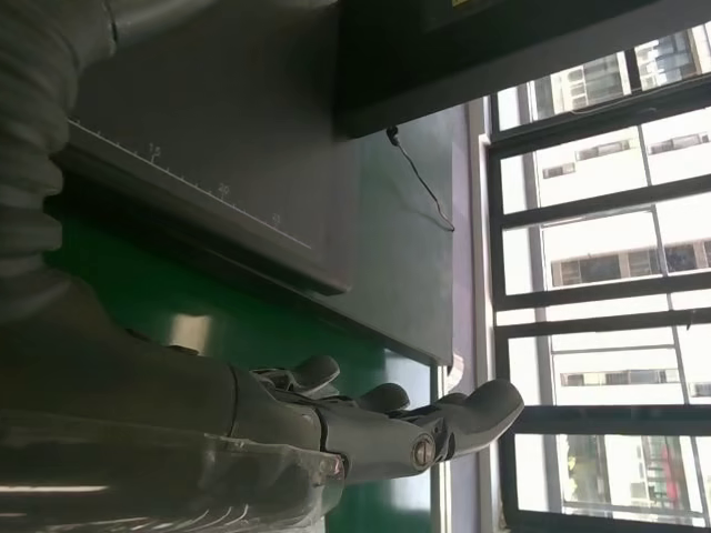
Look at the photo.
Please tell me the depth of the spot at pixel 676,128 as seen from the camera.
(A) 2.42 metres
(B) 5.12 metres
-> (A) 2.42 metres
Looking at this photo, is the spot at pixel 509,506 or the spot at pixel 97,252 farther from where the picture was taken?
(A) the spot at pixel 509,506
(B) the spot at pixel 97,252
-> (A) the spot at pixel 509,506
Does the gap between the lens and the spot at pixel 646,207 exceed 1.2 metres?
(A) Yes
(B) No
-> (A) Yes
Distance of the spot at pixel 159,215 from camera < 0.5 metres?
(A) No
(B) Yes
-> (B) Yes
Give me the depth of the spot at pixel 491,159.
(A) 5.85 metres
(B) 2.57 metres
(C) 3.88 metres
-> (B) 2.57 metres
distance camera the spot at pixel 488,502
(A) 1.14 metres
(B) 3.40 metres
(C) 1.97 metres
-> (C) 1.97 metres
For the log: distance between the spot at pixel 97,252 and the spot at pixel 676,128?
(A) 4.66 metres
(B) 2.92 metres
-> (B) 2.92 metres
